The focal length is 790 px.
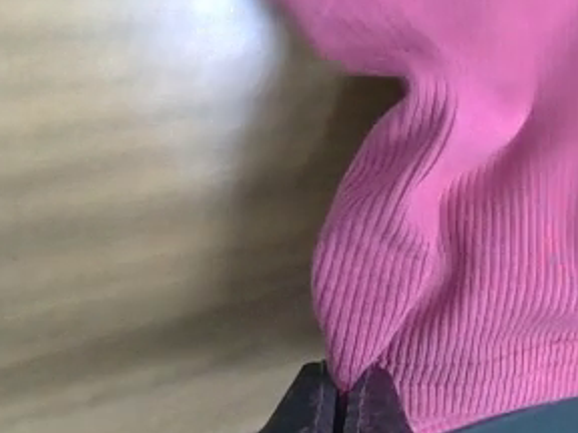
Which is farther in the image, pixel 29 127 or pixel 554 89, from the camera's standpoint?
pixel 554 89

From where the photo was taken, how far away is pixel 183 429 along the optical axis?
166 mm

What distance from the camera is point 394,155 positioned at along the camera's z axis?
0.132 metres

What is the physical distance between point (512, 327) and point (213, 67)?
0.071 meters

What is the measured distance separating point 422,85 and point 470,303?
40 millimetres

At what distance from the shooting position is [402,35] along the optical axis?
0.428 ft

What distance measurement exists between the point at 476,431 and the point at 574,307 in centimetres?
7.3

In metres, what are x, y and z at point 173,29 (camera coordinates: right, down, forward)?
(-0.017, -0.029, 0.128)

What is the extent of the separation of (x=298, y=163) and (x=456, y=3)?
0.130 feet

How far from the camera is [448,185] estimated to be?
13.9cm

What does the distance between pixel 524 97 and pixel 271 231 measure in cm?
5.4

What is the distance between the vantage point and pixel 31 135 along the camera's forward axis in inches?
5.01

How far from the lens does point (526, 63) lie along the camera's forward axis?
14.5cm

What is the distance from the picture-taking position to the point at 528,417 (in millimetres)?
207

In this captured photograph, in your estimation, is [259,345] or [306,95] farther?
[259,345]

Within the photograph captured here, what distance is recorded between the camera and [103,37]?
125 millimetres

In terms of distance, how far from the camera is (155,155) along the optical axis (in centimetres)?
13.6

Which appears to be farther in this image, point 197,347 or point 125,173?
point 197,347

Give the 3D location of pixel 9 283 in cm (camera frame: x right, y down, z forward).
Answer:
(-4.7, 1.2, 13.7)

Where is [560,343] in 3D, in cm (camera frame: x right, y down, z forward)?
(5.4, 2.5, 15.0)
